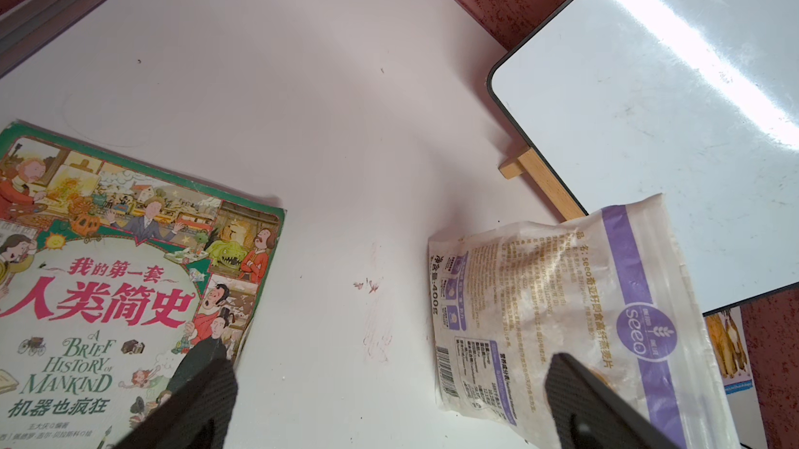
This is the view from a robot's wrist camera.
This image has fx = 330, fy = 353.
Question: Horizontally speaking, is the history picture book at [100, 263] right of the tool tip?
Answer: Nope

Question: what sideways move puts the gripper in line with the wooden stand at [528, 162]?
Answer: Around 168mm right.

Question: Tell me whether the jaws would still fall short of the history picture book at [100, 263] once pushed 200mm along their axis.
Answer: Nope

